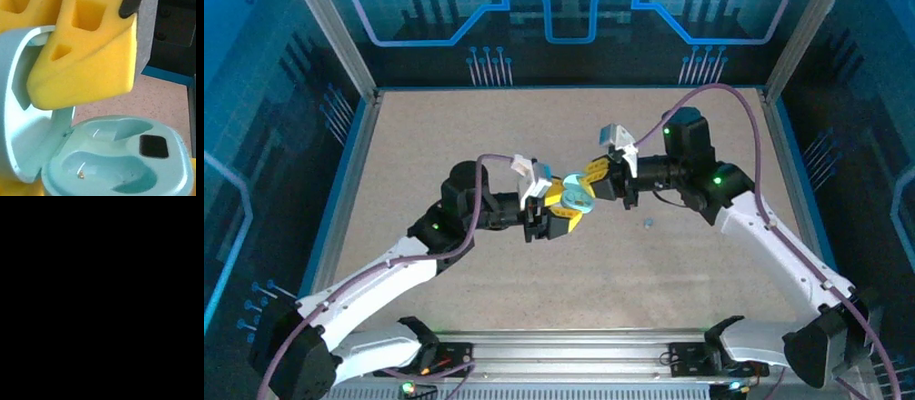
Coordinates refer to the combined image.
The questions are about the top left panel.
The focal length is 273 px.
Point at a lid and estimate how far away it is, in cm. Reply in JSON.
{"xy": [3, 108], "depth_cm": 5.2}
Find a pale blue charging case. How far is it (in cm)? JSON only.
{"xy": [118, 185], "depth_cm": 6.6}
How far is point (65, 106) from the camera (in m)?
0.086
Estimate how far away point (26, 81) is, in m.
0.077
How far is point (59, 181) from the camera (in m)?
0.062
